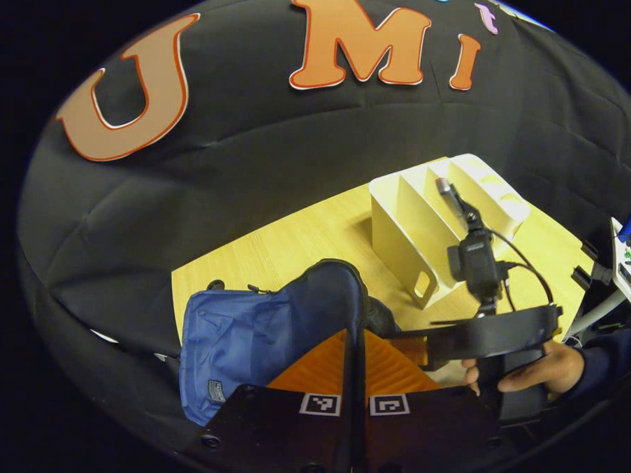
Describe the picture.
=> A gripper with orange fingers reaches towards a blue bag on a table beside a cream divided rack, with a hand holding a black device on the right and orange letters on a black curtain behind.
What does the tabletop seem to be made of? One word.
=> Wood
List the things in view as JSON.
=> ["blue bag", "cream divided rack", "table", "black curtain", "orange letters", "hand", "black handheld device", "gripper", "square markers"]
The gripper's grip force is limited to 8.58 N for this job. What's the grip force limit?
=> The grip force limit is 8.58 N.
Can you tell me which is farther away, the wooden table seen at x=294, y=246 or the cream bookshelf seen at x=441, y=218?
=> It's the wooden table.
